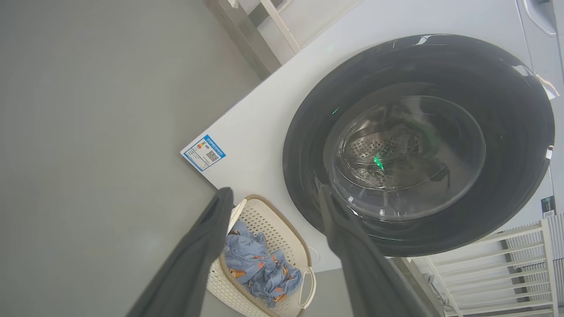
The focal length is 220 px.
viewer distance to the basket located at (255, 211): 581 millimeters
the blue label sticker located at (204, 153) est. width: 62 millimeters
